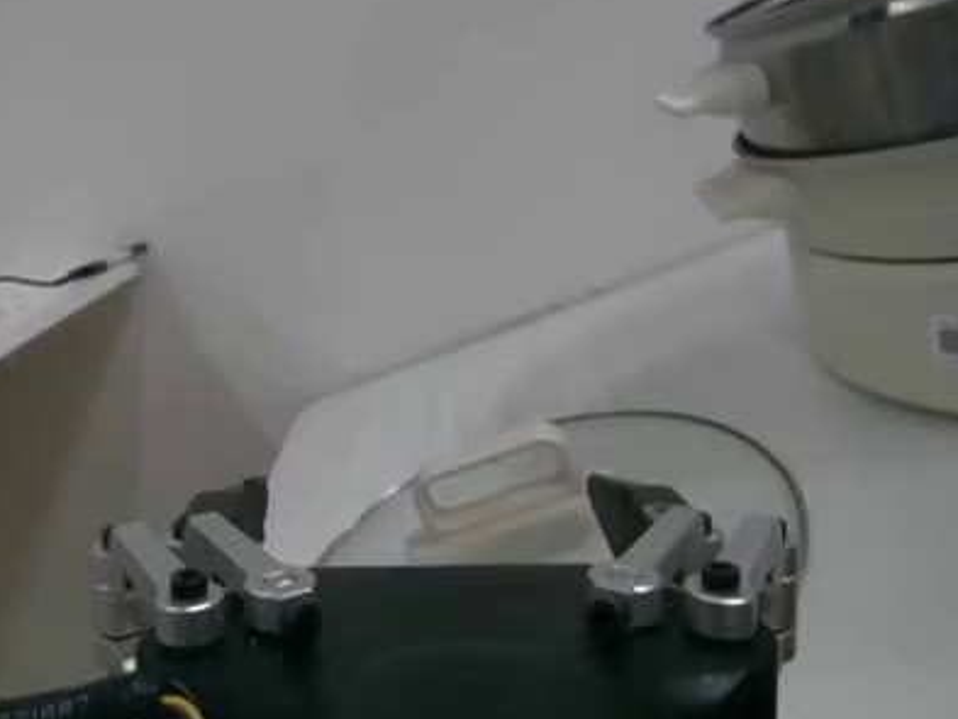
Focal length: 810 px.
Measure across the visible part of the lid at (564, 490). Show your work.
Actual span ≈ 25.8 cm
Edges: (369, 511), (781, 468)
Span in pixels = √((781 − 369)² + (511 − 468)²) = 414 px
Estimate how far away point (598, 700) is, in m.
0.130
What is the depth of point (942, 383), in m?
0.376
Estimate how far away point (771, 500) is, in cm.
39.2
